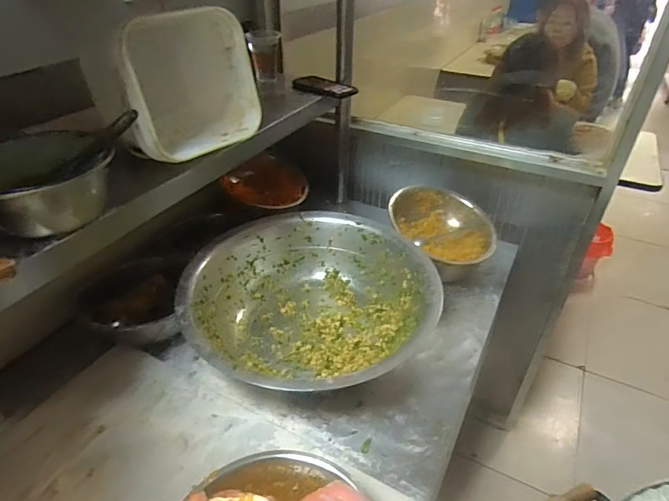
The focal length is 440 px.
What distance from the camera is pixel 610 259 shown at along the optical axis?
215.3 cm

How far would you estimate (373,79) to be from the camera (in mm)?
2246

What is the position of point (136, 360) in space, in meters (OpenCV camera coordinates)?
(-0.380, 0.213, 0.841)

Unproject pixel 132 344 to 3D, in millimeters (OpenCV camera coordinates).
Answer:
(-401, 188, 868)

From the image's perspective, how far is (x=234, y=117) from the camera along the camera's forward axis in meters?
0.822

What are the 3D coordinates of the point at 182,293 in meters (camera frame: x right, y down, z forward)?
(-0.287, 0.081, 0.826)

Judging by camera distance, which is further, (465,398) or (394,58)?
(394,58)

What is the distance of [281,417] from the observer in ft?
2.481

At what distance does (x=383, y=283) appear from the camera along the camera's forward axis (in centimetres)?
97.5

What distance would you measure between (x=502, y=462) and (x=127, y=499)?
129.3 cm

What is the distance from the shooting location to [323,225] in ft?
3.375

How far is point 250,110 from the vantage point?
2.578 ft

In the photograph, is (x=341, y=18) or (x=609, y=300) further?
(x=609, y=300)

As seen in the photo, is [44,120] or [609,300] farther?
[609,300]

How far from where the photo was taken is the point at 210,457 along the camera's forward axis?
0.684 metres

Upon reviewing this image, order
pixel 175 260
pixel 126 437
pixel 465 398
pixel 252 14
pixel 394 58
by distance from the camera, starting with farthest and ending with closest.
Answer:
pixel 394 58, pixel 252 14, pixel 175 260, pixel 465 398, pixel 126 437

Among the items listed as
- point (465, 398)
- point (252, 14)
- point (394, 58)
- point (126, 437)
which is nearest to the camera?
point (126, 437)

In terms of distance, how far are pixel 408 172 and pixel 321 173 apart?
27.1 cm

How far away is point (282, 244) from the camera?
3.385ft

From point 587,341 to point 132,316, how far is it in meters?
1.825

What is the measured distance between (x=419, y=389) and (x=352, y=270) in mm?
327

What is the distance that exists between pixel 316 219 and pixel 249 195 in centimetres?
28.8

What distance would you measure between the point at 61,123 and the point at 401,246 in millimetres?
672
